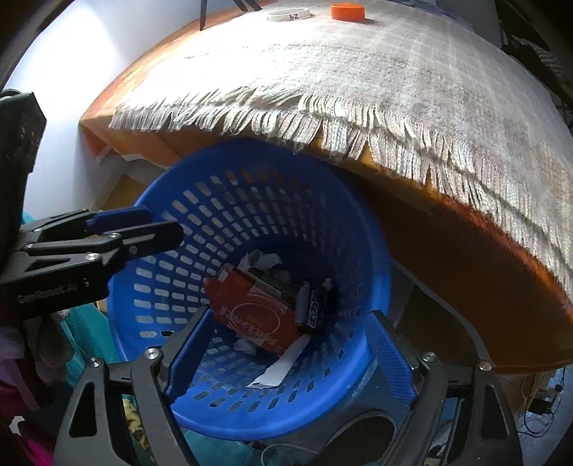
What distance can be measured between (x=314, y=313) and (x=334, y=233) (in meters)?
0.149

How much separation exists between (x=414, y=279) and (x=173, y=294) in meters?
0.310

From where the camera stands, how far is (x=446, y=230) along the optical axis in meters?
0.104

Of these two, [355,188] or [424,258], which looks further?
[424,258]

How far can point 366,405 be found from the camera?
0.295 metres

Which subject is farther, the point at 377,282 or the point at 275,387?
the point at 275,387

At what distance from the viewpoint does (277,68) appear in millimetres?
130

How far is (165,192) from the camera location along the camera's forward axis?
0.662ft

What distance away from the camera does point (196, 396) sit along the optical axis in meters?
0.155

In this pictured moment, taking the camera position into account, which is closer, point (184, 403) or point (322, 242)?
point (184, 403)

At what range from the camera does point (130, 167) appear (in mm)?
633

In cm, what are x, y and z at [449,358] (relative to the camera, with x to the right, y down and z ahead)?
(29.8, 20.1, 28.9)

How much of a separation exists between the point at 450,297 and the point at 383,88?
22.1cm

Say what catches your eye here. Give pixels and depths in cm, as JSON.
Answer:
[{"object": "candy bar wrapper", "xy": [309, 310], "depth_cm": 31.7}, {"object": "white paper strip", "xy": [282, 365], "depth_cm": 23.1}]

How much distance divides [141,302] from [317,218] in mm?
219

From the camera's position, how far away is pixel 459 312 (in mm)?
209

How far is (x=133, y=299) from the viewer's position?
18.9 centimetres

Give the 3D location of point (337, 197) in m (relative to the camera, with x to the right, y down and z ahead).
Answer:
(0.038, -0.039, 0.162)
